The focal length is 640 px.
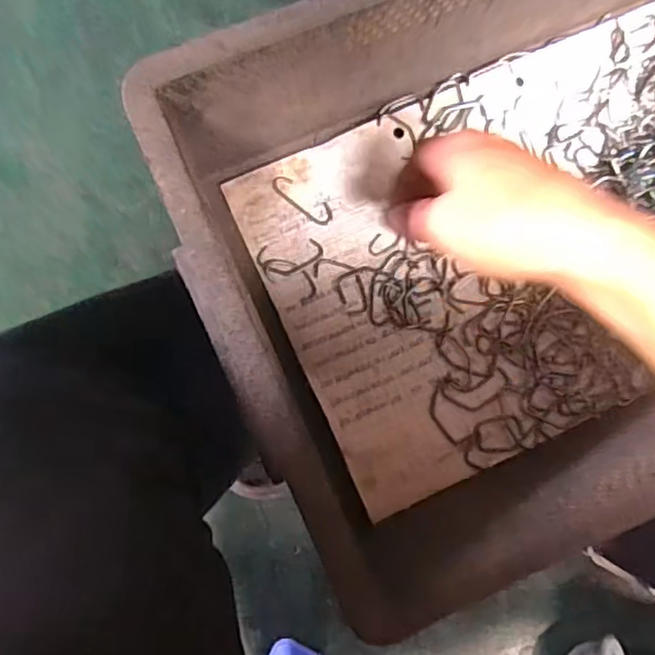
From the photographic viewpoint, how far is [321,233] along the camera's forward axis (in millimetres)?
367

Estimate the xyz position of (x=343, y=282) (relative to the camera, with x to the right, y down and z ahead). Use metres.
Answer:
(0.009, -0.026, 0.369)

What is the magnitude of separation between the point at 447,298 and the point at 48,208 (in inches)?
17.09

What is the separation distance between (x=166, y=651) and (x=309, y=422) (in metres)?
0.149

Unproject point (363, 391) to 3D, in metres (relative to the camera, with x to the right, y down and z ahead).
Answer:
(0.020, 0.036, 0.358)

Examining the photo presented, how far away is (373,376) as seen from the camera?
359 mm

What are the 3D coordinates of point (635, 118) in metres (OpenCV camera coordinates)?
(0.184, -0.125, 0.384)

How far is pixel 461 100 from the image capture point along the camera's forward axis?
373 millimetres

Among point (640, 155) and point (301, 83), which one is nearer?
point (301, 83)

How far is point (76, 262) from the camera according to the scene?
0.621 m

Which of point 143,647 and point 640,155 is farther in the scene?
point 640,155

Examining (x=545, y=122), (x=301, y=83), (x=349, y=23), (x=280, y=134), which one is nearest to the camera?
(x=349, y=23)

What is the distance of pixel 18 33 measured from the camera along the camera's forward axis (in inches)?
24.70

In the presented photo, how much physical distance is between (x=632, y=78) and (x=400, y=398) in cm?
23.8

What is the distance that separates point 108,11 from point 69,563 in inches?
23.38

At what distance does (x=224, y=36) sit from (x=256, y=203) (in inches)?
4.46

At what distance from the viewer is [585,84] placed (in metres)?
0.384

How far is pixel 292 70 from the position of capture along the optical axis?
0.935 feet

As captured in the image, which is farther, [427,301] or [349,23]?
[427,301]

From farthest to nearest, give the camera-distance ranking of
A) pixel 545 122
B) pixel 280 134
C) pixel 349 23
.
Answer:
1. pixel 545 122
2. pixel 280 134
3. pixel 349 23

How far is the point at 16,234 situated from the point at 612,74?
52.8 cm

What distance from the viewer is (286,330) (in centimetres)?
36.0

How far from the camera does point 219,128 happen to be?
1.018 ft
